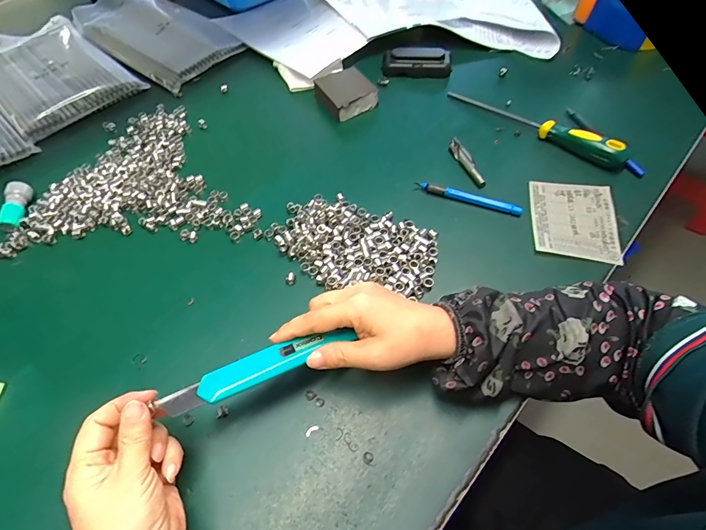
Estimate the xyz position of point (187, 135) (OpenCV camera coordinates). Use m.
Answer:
(-0.239, -0.186, 0.539)

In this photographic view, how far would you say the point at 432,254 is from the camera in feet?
1.309

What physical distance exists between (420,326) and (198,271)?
0.260m

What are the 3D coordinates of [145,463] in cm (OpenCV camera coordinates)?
(-13.6, 13.0, 24.5)

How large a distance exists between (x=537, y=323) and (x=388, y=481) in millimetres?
169

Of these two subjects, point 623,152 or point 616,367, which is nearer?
point 616,367

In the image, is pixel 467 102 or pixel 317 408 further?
pixel 467 102

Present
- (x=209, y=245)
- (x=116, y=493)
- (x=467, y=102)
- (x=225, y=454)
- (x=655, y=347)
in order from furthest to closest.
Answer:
(x=467, y=102), (x=209, y=245), (x=225, y=454), (x=655, y=347), (x=116, y=493)

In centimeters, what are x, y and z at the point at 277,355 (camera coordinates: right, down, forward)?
(-5.8, 6.9, 28.7)

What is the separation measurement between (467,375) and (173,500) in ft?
0.748

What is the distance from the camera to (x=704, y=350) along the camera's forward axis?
9.69 inches

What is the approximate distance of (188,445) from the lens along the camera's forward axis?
0.311 m

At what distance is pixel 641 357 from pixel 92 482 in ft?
1.267

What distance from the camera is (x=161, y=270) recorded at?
41.4 cm

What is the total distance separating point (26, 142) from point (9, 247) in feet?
0.631

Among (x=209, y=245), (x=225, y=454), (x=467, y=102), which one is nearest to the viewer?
(x=225, y=454)

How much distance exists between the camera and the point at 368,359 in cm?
27.1

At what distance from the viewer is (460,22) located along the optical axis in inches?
26.66

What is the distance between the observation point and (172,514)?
25.0cm

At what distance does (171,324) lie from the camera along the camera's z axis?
382 mm

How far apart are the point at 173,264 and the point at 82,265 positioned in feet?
0.330

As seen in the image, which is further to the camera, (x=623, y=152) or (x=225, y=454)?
(x=623, y=152)

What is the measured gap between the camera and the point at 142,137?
0.527m
